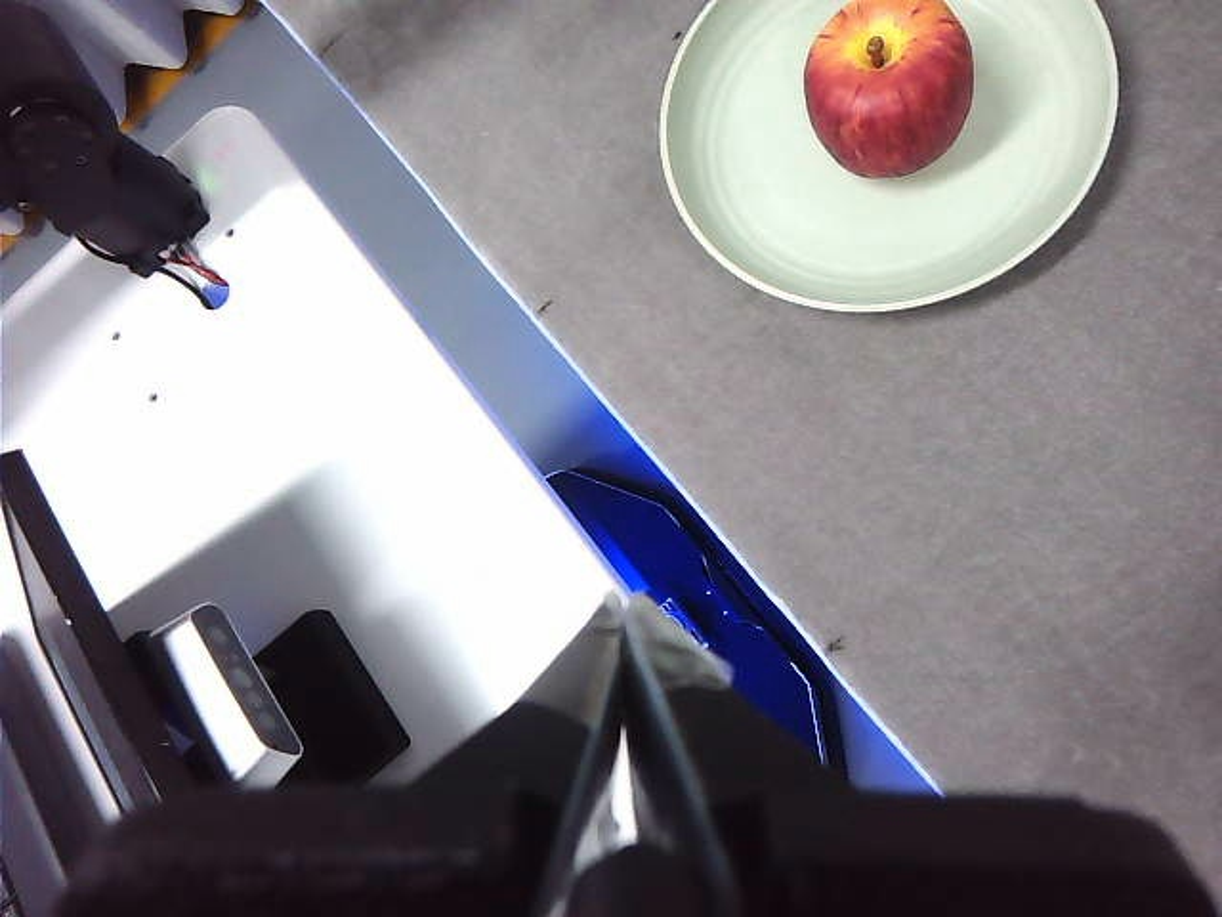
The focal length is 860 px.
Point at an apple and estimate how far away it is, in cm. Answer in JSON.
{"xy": [888, 81], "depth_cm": 34.6}
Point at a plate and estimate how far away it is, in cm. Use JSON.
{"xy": [812, 234], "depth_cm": 41.5}
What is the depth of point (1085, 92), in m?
0.379
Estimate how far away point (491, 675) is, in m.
0.415
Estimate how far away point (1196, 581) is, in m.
0.349
